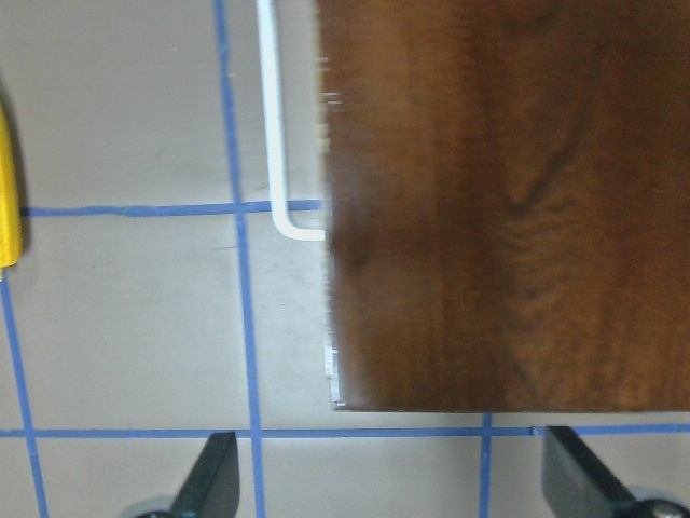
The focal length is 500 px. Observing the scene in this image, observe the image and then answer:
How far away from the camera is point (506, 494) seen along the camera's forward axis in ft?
1.84

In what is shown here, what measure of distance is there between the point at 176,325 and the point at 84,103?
0.23 m

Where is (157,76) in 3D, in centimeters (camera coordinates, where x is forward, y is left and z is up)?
(45.1, 17.5, 16.3)

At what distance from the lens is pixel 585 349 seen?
28.8 centimetres

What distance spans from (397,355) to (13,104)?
0.42m

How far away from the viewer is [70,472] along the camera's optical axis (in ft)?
1.85

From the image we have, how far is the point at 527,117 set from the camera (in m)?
0.26

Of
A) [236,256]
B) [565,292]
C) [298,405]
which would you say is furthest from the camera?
[298,405]

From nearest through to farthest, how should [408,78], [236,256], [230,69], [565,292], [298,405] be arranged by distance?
[408,78], [565,292], [230,69], [236,256], [298,405]

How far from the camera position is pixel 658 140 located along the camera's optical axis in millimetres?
264

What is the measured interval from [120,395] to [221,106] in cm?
32.1

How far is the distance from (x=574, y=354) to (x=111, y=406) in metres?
0.47

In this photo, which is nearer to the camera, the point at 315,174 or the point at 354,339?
the point at 354,339

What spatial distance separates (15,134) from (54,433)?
0.32 meters

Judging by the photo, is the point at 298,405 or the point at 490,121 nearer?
the point at 490,121

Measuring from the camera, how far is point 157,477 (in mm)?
561

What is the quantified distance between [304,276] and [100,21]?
0.29 metres

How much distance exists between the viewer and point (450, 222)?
27.6 cm

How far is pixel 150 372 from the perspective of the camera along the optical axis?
1.730 feet

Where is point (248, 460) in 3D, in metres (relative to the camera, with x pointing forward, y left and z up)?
(0.553, 0.115, -0.222)

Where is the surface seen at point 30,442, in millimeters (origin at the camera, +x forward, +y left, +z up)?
(555, 357, -205)

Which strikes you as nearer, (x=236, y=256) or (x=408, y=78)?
(x=408, y=78)

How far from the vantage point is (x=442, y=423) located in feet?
1.76
